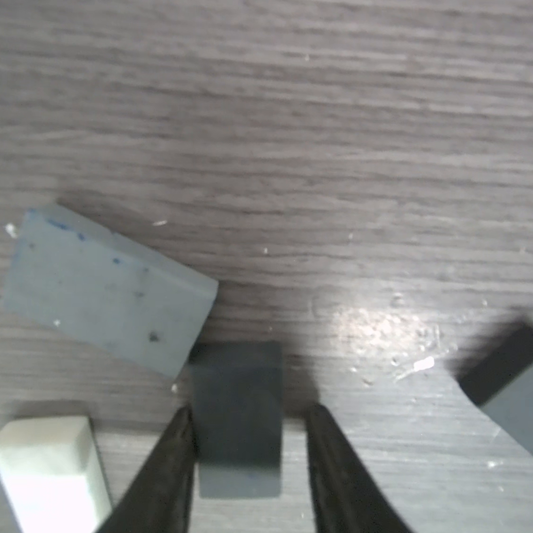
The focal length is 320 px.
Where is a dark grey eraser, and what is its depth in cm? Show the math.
Location: (236, 416)
Endpoints: (234, 342), (236, 498)
Apparent size = √((236 − 234)² + (498 − 342)²) = 156 px
Actual size ≈ 4.1 cm
Distance from the camera = focal length × actual size / apparent size = 320 × 4.1 / 156 = 8.4 cm
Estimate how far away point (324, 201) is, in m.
0.075
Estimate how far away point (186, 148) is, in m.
0.071
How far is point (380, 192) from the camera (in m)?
0.074
